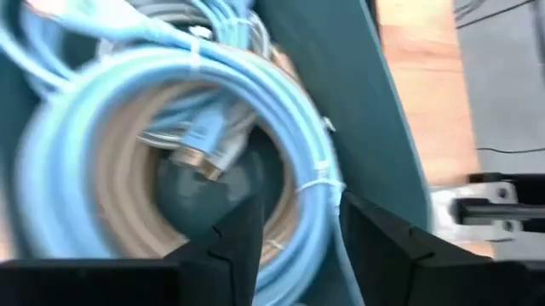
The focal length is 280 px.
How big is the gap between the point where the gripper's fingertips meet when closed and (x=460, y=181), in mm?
250

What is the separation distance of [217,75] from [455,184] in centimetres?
26.4

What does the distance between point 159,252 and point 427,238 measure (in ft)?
0.42

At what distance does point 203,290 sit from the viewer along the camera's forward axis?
4.3 centimetres

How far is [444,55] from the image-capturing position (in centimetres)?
30.2

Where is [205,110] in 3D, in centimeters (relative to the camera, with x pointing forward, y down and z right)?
(15.9, -2.6, -3.9)

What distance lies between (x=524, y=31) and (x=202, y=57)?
1900 millimetres

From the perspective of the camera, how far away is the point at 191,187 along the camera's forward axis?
18.8cm

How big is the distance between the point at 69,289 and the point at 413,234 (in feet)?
0.23

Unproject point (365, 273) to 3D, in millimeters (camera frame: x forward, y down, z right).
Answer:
(82, 35, 27)

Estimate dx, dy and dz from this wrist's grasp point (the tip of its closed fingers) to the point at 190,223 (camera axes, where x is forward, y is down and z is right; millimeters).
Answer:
(76, 27, -67)

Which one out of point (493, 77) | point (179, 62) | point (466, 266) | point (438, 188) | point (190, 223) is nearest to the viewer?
point (466, 266)

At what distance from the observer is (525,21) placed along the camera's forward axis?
1387 millimetres

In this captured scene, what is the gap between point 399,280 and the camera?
0.06 metres

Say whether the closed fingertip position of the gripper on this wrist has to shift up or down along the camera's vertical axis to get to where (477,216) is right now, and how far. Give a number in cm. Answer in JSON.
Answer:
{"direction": "down", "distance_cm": 3.7}

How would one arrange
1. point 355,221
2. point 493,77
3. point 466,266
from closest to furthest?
point 466,266 → point 355,221 → point 493,77

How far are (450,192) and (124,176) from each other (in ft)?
0.88

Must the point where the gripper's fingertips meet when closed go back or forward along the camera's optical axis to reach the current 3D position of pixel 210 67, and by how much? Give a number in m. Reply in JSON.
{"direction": "forward", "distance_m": 0.027}

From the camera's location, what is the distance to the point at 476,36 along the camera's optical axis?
4.581 ft

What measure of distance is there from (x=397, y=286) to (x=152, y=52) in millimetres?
135

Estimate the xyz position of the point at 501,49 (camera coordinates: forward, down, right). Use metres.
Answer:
(1.399, -0.543, 1.167)

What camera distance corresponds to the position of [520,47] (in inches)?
54.75

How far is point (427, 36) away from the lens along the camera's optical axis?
0.30 meters

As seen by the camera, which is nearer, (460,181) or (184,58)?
(184,58)

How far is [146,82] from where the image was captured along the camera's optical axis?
132 millimetres

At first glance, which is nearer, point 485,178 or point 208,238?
point 208,238

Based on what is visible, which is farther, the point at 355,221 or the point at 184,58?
the point at 184,58
